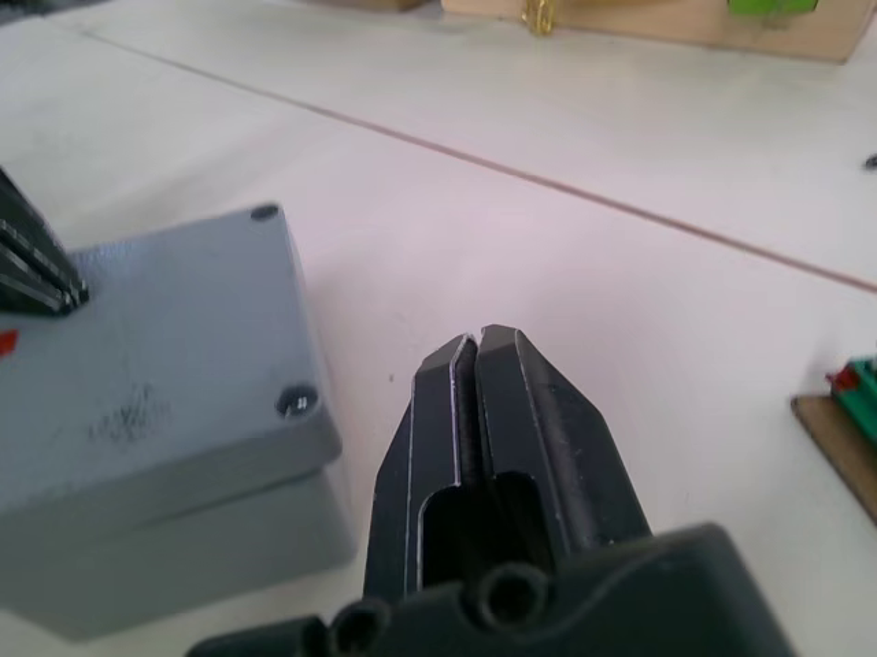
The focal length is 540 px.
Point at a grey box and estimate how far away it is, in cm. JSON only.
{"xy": [178, 548], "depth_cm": 10.5}
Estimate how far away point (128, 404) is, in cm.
9.8
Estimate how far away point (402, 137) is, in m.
0.27
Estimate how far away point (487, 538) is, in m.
0.06
